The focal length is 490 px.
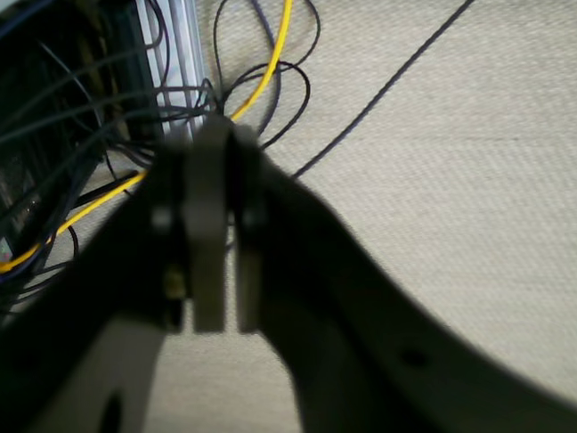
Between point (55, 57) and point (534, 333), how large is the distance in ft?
3.061

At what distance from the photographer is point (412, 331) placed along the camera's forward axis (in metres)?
0.067

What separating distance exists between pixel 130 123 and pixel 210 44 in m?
0.148

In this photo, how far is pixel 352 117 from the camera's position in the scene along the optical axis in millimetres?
684

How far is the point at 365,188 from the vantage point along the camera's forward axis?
76.9 cm

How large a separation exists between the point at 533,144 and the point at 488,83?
122 mm

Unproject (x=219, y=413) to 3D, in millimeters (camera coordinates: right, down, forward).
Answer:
(-180, 498, 1258)

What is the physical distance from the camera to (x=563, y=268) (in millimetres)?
861

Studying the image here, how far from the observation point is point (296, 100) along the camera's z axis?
0.665 metres

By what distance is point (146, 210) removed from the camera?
0.087m

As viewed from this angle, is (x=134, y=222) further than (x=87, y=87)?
No

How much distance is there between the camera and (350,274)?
0.248 ft

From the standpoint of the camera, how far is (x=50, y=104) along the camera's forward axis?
54.2 cm

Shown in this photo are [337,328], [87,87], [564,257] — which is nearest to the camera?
[337,328]

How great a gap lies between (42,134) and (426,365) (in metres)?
0.569

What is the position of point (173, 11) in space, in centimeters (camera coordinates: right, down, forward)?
(-13.4, -23.9, 54.1)

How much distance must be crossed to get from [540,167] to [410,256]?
0.238m

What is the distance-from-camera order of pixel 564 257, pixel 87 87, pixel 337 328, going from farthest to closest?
pixel 564 257 > pixel 87 87 > pixel 337 328

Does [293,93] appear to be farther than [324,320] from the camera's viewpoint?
Yes

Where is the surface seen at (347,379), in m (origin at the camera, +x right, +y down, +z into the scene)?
(0.007, 0.021, 0.068)

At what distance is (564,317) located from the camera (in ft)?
3.088

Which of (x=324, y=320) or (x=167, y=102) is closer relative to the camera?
(x=324, y=320)

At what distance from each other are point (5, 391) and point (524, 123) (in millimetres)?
734
